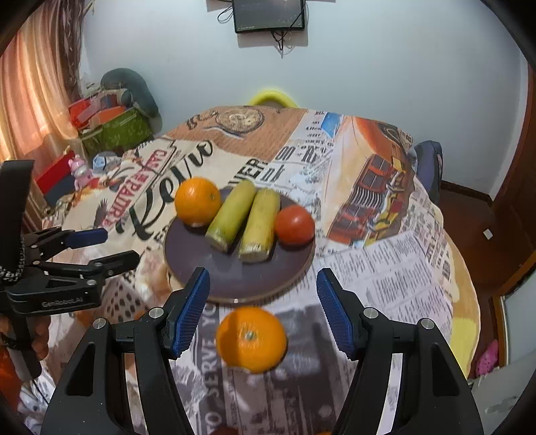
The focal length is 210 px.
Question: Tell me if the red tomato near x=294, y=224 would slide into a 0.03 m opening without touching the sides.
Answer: No.

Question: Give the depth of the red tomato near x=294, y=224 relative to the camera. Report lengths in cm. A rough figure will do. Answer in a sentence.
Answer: The red tomato near x=294, y=224 is at a depth of 23 cm.

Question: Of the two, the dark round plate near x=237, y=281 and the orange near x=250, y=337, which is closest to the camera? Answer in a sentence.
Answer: Out of the dark round plate near x=237, y=281 and the orange near x=250, y=337, closest to the camera is the orange.

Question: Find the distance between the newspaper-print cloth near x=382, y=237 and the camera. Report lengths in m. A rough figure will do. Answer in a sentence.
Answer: Seen from the camera, the newspaper-print cloth near x=382, y=237 lies at a depth of 0.25 m.

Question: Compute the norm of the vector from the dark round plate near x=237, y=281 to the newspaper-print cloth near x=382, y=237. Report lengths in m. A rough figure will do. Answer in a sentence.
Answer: The distance separating the dark round plate near x=237, y=281 and the newspaper-print cloth near x=382, y=237 is roughly 0.20 m.

